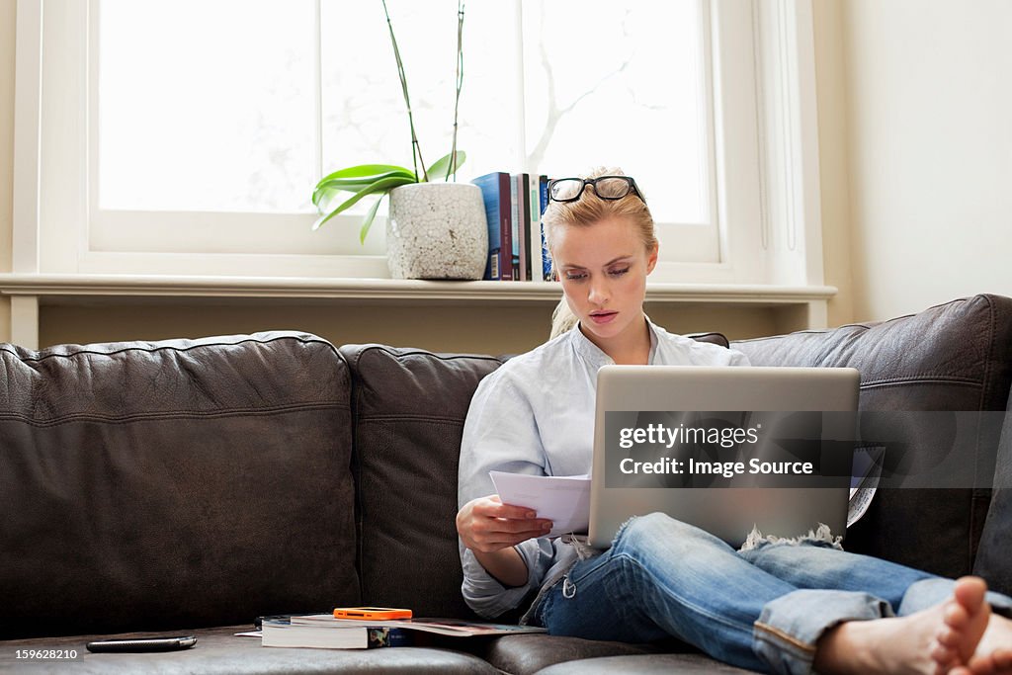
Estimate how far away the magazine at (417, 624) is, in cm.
146.9
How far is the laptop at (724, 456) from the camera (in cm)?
135.4
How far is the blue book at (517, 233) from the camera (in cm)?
230.1
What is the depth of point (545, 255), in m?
2.312
